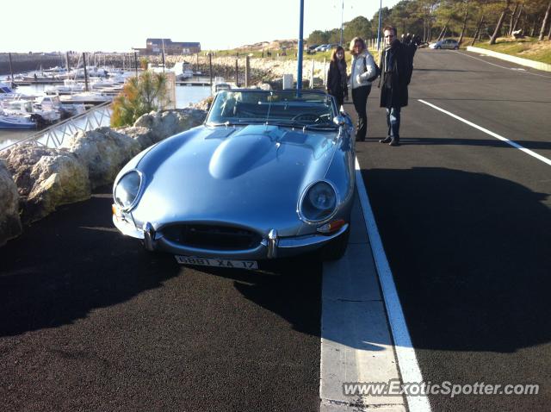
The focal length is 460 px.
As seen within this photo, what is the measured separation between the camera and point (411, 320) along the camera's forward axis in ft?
9.98

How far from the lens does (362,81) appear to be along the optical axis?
813 centimetres

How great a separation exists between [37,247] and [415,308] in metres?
3.28

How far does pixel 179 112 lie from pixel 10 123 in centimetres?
3394

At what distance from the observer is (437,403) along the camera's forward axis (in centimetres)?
234

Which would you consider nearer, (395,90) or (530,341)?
(530,341)

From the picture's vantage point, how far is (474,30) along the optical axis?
73688 mm

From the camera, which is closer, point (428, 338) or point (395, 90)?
point (428, 338)

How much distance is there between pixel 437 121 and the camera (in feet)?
35.8

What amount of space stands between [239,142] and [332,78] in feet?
16.6

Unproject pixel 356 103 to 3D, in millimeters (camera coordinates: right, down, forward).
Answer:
(1478, -1853, 8438)

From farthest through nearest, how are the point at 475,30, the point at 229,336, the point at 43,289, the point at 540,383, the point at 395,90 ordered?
the point at 475,30 > the point at 395,90 > the point at 43,289 > the point at 229,336 > the point at 540,383

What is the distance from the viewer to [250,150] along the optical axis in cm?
386

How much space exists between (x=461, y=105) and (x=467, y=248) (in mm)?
11028

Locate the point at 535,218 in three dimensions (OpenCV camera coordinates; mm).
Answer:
(2628, 126, 4688)

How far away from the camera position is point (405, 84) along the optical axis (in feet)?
25.8

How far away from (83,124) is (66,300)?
30.0 metres

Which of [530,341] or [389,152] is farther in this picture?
[389,152]

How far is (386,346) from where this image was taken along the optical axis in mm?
2818

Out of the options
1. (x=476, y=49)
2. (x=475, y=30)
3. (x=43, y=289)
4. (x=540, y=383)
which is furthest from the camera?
(x=475, y=30)

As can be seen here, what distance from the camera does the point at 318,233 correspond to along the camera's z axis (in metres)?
3.25

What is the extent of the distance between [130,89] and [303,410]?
53.7 feet

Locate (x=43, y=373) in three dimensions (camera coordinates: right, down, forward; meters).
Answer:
(-1.28, 0.93, 2.57)
